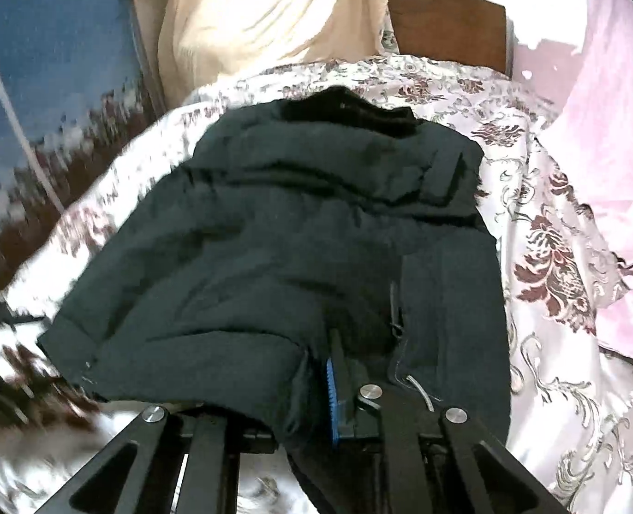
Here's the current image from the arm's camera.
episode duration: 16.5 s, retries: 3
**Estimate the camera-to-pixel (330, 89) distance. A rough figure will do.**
17 inches

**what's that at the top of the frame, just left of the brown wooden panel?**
It's a beige, cloth-covered thing that looks like a pillow or cushion.

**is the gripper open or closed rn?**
Looks open

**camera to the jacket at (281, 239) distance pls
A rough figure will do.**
12 inches

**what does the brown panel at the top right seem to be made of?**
Wood, by the look of it

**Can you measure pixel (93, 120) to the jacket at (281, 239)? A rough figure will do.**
42 inches

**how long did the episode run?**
16.5 s

